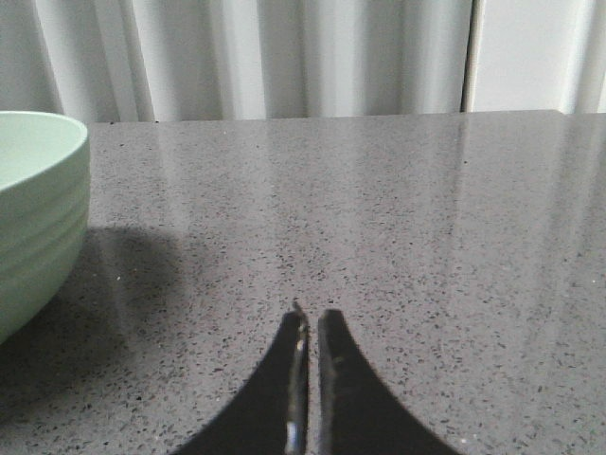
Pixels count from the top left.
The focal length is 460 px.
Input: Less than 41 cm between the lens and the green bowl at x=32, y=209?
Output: Yep
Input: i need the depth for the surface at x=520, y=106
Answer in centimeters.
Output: ~61.6 cm
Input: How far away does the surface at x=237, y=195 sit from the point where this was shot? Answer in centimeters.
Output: ~40.6 cm
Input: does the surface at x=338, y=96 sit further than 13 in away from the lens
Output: Yep
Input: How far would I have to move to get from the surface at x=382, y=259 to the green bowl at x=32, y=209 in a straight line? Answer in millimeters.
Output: ~196 mm
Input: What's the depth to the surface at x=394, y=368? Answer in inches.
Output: ~8.3 in
